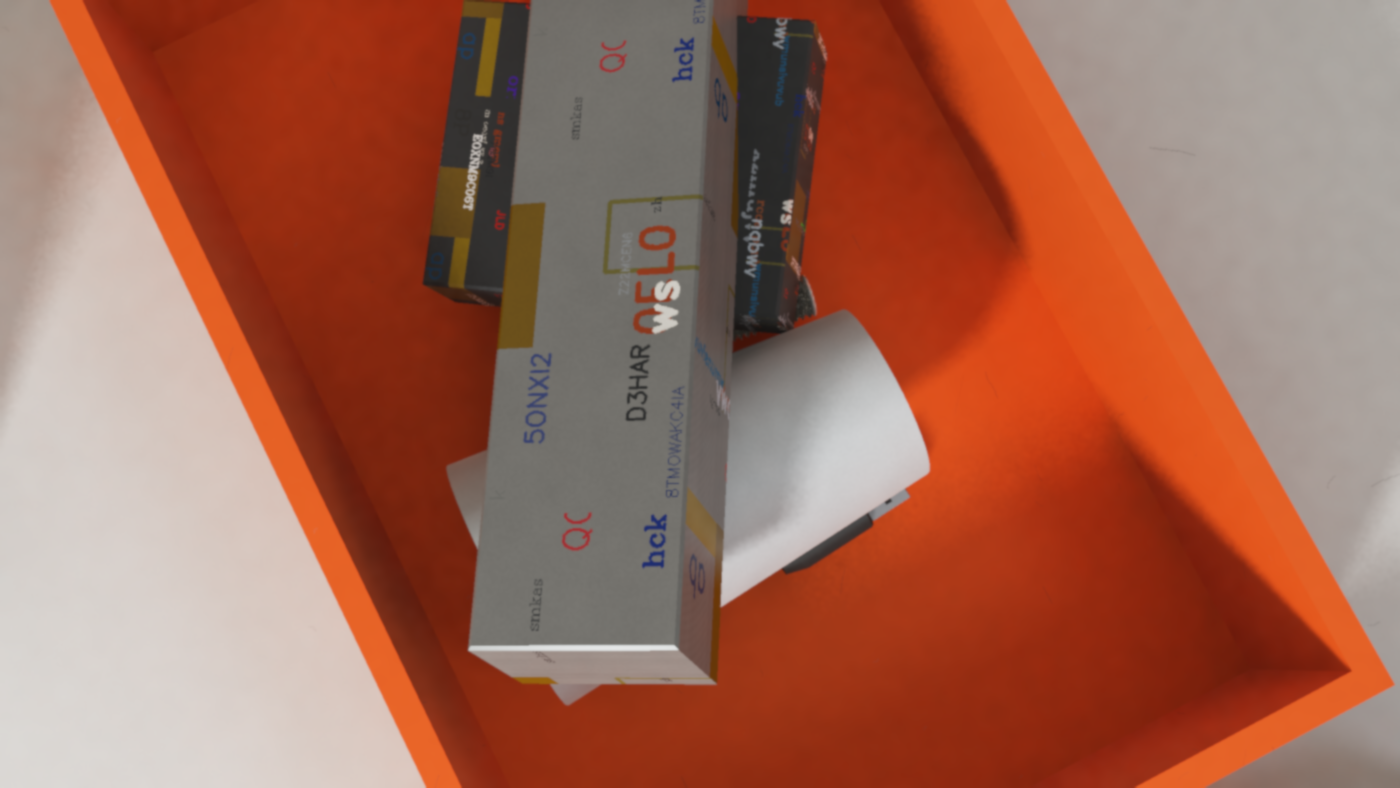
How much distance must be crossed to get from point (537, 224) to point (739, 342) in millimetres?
93

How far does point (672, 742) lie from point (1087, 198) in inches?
6.88

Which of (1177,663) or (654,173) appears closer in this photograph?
(654,173)

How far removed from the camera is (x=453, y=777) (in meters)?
0.379

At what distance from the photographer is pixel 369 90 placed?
47.7 cm

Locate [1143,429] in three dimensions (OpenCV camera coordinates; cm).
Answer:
(11.3, 0.9, 44.0)

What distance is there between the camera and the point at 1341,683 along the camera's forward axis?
381 mm

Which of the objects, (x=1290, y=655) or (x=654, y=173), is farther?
(x=1290, y=655)

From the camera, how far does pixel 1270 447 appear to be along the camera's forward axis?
1.523ft

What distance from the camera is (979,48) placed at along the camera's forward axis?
41.8cm

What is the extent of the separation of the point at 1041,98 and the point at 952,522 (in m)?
0.118

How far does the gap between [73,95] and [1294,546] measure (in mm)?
342

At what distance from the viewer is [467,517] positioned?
0.397 m

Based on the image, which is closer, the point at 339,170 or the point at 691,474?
the point at 691,474

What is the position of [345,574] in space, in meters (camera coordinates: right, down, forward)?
(-0.079, 0.040, 0.385)

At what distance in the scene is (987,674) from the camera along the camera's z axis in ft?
1.484

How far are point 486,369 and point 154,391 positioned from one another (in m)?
0.091

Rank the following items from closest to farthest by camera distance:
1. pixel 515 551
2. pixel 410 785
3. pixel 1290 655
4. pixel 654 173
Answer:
1. pixel 515 551
2. pixel 654 173
3. pixel 1290 655
4. pixel 410 785

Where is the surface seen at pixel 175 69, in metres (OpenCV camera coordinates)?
(-0.145, -0.090, 0.479)

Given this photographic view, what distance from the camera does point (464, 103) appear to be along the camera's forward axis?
43.7 centimetres

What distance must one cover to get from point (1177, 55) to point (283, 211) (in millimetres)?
251

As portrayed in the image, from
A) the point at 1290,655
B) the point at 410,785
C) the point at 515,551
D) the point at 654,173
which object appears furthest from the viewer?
the point at 410,785

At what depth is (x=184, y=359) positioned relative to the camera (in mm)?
469
